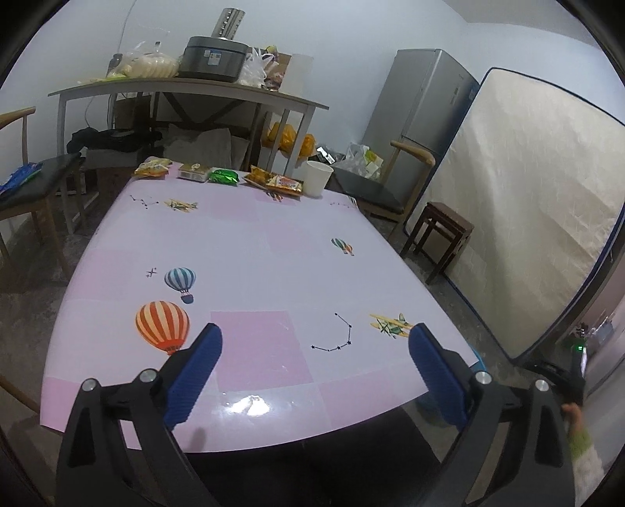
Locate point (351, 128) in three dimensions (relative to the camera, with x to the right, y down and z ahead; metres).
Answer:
(0.370, -1.267, 2.007)

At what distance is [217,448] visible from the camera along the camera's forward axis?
0.138 metres

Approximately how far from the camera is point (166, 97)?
117.3cm

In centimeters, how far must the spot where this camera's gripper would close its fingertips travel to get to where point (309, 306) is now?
17.7

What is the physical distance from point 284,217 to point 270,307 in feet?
0.806

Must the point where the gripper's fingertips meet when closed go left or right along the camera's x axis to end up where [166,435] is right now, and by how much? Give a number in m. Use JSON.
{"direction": "left", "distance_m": 0.038}

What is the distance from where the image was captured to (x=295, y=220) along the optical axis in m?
0.483

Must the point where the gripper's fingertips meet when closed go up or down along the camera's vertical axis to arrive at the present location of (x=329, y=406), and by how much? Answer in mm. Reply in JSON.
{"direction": "down", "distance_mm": 106}

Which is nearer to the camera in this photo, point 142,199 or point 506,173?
point 142,199

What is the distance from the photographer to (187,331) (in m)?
0.215

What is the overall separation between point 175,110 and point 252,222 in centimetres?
159.8

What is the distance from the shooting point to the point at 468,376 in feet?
0.217

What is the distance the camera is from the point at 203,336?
0.311 ft

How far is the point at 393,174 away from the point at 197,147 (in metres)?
1.468

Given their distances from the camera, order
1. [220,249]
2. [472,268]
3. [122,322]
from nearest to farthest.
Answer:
[122,322], [220,249], [472,268]

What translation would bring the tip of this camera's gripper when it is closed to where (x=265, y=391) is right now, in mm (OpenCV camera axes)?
(-43, 86, 66)

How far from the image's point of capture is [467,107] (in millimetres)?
1377

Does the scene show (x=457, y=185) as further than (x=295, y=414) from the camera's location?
Yes

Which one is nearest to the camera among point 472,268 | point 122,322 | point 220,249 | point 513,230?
point 122,322

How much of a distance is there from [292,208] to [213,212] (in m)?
0.181

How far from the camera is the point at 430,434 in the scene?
1.999 ft

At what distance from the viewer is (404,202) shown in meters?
1.969

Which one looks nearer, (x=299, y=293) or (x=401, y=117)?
(x=299, y=293)

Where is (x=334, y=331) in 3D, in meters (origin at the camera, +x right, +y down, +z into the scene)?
(0.027, 0.085, 0.285)

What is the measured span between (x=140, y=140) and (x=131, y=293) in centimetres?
104.7

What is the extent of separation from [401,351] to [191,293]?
0.274m

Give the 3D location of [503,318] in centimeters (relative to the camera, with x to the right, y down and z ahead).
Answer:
(121.5, 35.9, 113.7)
